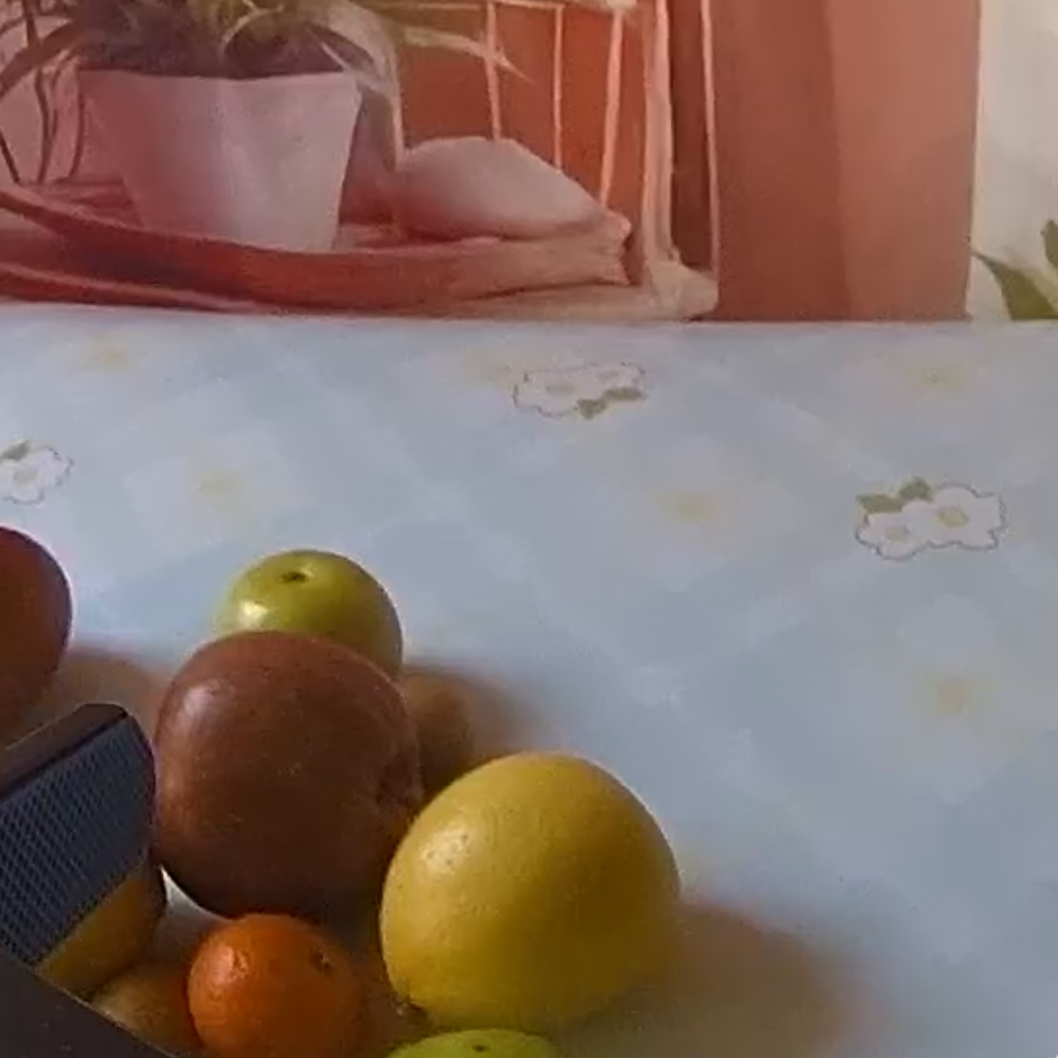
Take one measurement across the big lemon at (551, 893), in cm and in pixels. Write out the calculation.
Physical size ≈ 5.9 cm
Edges: (384, 893), (677, 893)
Apparent size = 677 - 384 = 293 px
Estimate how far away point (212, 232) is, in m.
0.65
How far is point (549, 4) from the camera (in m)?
0.57
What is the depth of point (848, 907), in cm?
31.1
